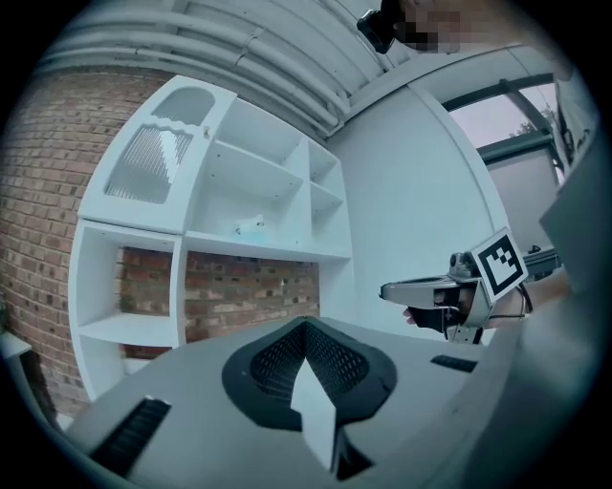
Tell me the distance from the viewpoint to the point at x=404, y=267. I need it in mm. 757mm
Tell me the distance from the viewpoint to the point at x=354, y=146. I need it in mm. 1129mm
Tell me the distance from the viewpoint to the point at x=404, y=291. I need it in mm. 164mm
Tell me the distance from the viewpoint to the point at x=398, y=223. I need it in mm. 813mm
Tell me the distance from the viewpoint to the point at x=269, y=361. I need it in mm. 63mm
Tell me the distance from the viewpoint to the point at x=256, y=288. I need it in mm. 681mm
